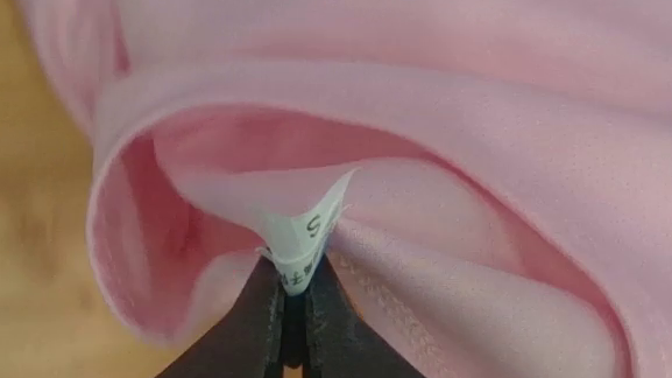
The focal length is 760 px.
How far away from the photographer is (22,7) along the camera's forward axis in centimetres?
32.4

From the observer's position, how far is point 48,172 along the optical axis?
1.063ft

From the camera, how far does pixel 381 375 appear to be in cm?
8.8

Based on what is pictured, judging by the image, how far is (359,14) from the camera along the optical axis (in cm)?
25.5

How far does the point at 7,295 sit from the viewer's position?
315mm

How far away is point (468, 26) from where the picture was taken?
258mm

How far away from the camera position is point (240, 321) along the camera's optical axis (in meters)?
0.107

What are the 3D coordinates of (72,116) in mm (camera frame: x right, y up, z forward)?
(-115, 32, 324)

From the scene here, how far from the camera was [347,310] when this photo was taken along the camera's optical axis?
0.113 m

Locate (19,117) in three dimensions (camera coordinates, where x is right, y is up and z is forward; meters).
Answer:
(-0.139, 0.032, 0.324)

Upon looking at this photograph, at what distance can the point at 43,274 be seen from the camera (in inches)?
12.55
